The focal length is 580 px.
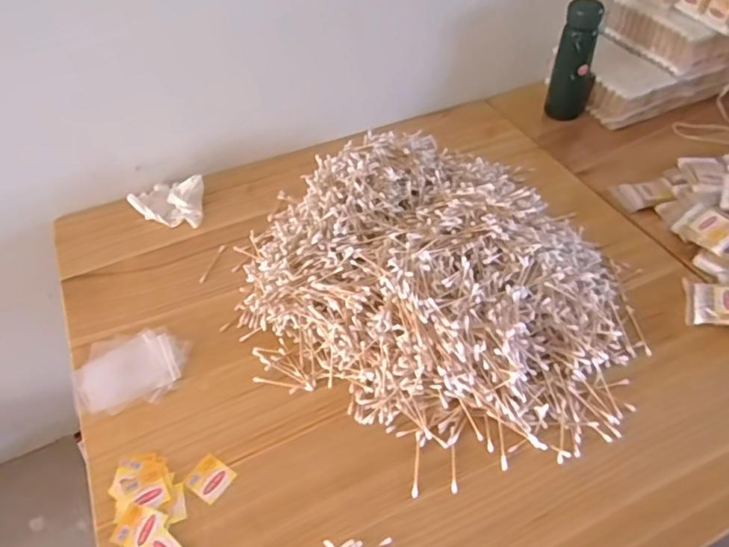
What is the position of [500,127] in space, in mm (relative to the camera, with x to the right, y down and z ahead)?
(263, -284, 1122)

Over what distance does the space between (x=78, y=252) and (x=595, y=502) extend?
82.4 centimetres

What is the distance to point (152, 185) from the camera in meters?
1.009

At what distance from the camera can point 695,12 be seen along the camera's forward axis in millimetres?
976

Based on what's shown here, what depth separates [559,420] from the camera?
652 millimetres

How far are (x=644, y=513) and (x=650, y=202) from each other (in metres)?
0.495

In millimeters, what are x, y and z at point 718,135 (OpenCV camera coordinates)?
(612, -238, 996)

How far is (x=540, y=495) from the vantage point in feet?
1.971

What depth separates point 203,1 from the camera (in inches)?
47.04

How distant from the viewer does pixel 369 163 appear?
0.838m

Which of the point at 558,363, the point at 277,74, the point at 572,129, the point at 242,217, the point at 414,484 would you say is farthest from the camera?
the point at 277,74

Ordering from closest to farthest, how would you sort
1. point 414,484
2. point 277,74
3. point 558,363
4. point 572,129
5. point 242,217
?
1. point 414,484
2. point 558,363
3. point 242,217
4. point 572,129
5. point 277,74

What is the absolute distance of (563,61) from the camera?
3.333ft

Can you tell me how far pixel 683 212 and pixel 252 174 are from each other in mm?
693

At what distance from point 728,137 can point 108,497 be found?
1085 millimetres

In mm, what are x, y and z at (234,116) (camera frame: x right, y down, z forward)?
(-295, -355, 1305)

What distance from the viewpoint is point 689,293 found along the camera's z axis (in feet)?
2.500

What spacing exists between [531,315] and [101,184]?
75.4cm

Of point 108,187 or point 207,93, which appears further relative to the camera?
point 207,93

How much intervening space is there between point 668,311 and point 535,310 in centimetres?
20.4

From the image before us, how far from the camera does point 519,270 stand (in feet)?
2.349

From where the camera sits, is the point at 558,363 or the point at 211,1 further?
the point at 211,1

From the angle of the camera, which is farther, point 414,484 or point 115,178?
point 115,178
